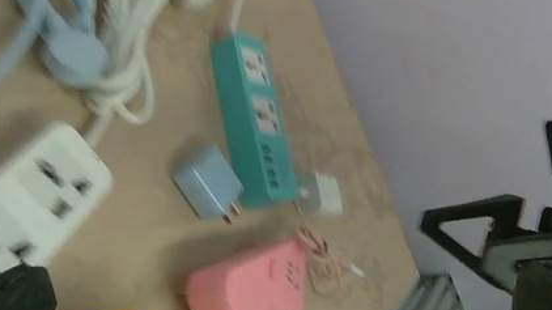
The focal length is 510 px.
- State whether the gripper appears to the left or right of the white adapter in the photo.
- Right
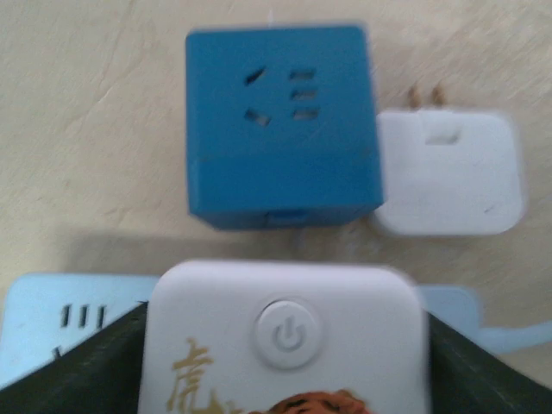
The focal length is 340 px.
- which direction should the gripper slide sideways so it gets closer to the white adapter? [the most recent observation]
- Right
